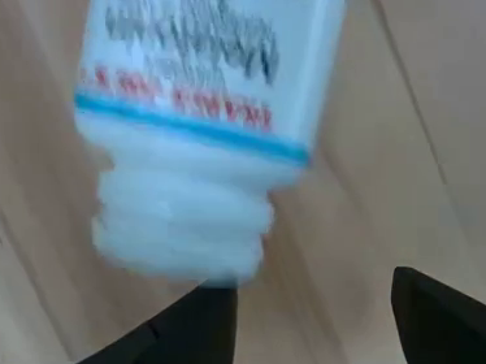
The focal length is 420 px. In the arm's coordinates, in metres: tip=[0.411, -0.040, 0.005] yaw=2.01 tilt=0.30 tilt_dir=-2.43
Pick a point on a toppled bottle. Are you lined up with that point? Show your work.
Toppled bottle: at (208, 95)
Going straight down, the gripper lands at: (314, 281)
Offset right in the picture ≈ -0.018 m
Offset up in the picture ≈ 0.043 m
Picture right, in the arm's axes = (cos(yaw), sin(yaw)) = (cos(2.01), sin(2.01)) = (-0.425, 0.905)
Picture up, in the arm's axes = (-sin(yaw), cos(yaw)) = (-0.905, -0.425)
Move = offset right · picture right + offset up · picture up = -0.018 · (-0.425, 0.905) + 0.043 · (-0.905, -0.425) = (-0.031, -0.035) m
New position = tip + move = (0.411, -0.040) + (-0.031, -0.035) = (0.380, -0.075) m
Distance to move = √((-0.031)² + (-0.035)²) = 0.047 m
Lined up (within 0.02 m)? 0.047 ≥ 0.02, so no
